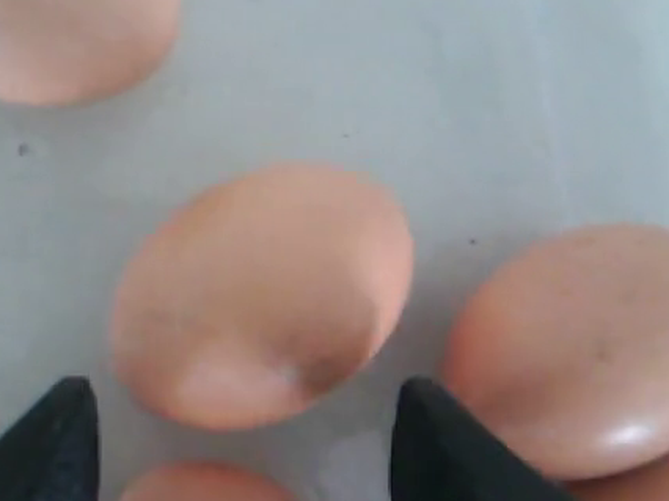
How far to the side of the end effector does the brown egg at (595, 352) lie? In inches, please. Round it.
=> Right 2in.
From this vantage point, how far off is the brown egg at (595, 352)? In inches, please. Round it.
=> Around 5in.
